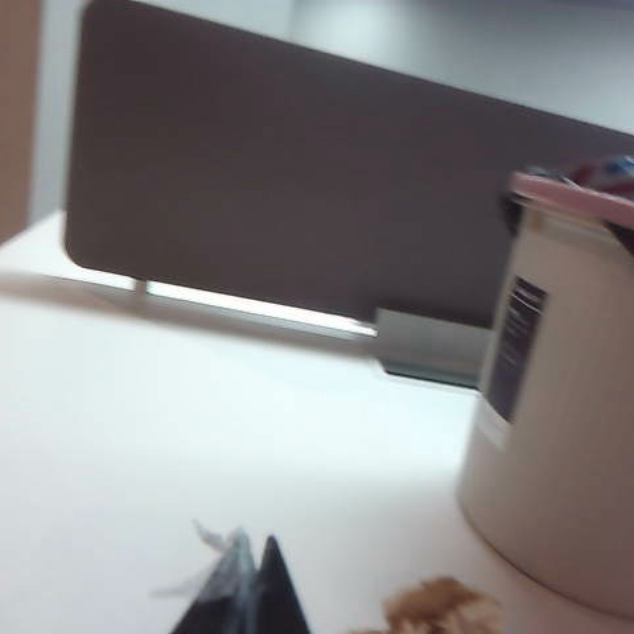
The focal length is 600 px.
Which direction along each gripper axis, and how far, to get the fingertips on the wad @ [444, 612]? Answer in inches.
3.0 to the right; 8.6 down; 5.7 forward
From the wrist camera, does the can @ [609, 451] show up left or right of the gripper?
right
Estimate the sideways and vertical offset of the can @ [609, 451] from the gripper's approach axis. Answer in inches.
7.5 to the right; 6.9 down
